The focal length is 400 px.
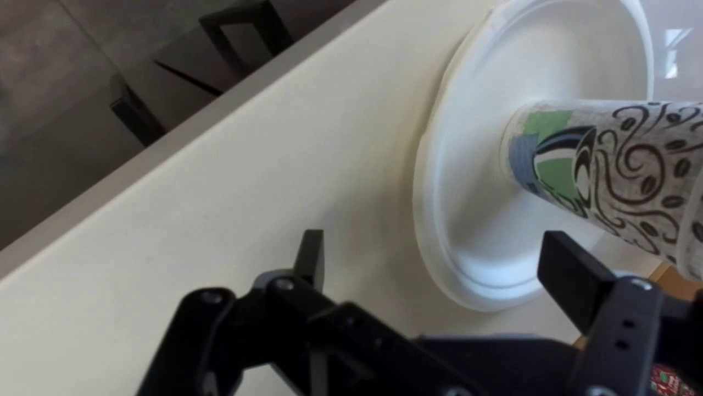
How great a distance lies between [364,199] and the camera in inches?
8.76

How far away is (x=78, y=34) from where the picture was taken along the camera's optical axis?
2.672 ft

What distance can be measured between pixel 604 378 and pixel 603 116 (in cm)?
18.0

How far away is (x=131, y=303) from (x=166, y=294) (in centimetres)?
1.4

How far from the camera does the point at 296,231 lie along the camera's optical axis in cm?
20.8

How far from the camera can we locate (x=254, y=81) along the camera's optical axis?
19.0 cm

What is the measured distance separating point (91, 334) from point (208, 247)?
0.059 metres

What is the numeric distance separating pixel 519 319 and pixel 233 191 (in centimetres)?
26.6

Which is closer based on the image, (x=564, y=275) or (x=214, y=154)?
(x=564, y=275)

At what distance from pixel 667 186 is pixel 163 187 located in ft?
0.713

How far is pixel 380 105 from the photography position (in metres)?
0.210

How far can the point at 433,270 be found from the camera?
9.74 inches

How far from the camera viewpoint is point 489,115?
9.81 inches

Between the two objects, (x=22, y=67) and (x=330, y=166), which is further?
(x=22, y=67)

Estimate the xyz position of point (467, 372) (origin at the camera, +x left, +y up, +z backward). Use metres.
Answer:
(-0.023, -0.035, -0.082)

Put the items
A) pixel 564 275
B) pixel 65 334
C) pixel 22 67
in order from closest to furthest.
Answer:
pixel 564 275, pixel 65 334, pixel 22 67

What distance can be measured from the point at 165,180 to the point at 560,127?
0.207 metres

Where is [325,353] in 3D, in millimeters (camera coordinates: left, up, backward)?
(7, -35, -92)

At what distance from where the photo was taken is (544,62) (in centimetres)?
25.6

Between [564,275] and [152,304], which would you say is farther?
[152,304]

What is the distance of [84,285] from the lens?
166 millimetres

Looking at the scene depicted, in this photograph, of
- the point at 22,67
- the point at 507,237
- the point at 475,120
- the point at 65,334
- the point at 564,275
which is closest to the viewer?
the point at 564,275

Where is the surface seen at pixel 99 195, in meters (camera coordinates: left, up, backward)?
(0.106, 0.002, -0.167)
